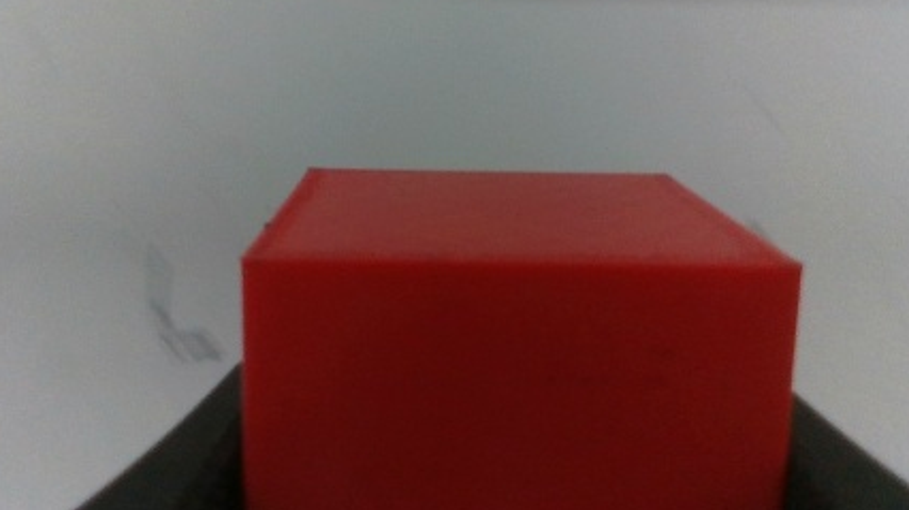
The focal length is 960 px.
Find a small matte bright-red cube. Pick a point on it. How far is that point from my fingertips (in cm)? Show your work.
Where the fingertips would meet: at (491, 445), depth ~ 11.9 cm
Small matte bright-red cube: at (517, 372), depth ~ 9.2 cm
Ahead = object depth - fingertip depth = 9.2 - 11.9 = -2.7 cm
Right of the fingertips ~ 0.1 cm
Down from the fingertips ~ -1.4 cm
Straight-line distance = sqrt(ahead**2 + right**2 + down**2) = sqrt((-2.7)**2 + 0.1**2 + (-1.4)**2) = 3.0 cm
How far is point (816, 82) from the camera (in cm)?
24.6
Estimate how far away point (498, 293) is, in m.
0.09
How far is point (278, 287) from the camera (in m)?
0.09
